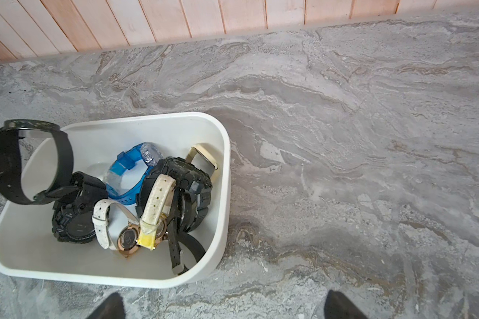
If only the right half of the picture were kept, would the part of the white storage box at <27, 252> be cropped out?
yes
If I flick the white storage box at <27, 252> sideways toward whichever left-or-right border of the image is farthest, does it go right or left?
right
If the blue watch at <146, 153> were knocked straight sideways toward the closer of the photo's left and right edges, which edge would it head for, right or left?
left
